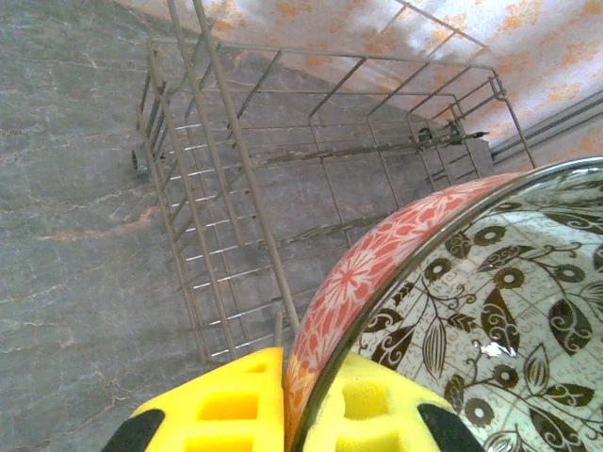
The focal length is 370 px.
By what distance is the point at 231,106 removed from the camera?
0.668 ft

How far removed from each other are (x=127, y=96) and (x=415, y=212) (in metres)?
0.444

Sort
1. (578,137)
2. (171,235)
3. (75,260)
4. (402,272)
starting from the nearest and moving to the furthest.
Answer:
(402,272), (75,260), (171,235), (578,137)

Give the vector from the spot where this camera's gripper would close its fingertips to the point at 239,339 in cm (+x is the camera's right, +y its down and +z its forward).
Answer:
(-6.5, 9.0, 31.7)

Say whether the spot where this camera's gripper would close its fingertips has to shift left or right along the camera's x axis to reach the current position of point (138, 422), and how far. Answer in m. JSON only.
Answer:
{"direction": "left", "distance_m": 0.027}

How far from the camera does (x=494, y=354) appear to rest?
0.510 ft

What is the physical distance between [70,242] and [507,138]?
2.666 ft

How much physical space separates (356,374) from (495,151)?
0.862 metres

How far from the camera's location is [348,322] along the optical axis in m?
0.068

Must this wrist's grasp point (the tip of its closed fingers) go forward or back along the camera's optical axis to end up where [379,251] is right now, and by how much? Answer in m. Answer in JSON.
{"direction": "back", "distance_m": 0.017}

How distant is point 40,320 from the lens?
0.330 metres

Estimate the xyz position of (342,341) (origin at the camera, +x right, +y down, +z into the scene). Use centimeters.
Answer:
(0.8, 2.0, 6.6)

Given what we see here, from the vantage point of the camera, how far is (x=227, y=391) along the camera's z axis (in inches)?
2.79

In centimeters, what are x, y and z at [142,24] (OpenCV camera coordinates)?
(-19.8, -26.0, 47.1)

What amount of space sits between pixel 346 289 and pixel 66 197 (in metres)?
0.384

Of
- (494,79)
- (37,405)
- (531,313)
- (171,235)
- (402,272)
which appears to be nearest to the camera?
(402,272)

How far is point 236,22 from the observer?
499mm

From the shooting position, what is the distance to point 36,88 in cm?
38.7

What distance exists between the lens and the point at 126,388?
0.346m

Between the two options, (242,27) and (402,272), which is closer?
(402,272)

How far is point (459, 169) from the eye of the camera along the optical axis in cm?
70.1

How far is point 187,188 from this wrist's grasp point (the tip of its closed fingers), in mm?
195

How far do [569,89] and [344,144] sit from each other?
419 millimetres

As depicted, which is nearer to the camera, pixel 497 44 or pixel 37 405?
pixel 37 405

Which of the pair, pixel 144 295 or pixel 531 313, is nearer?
pixel 531 313

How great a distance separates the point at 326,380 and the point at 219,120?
46.2cm

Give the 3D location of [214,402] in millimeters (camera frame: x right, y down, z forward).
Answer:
(-15, 33, 68)
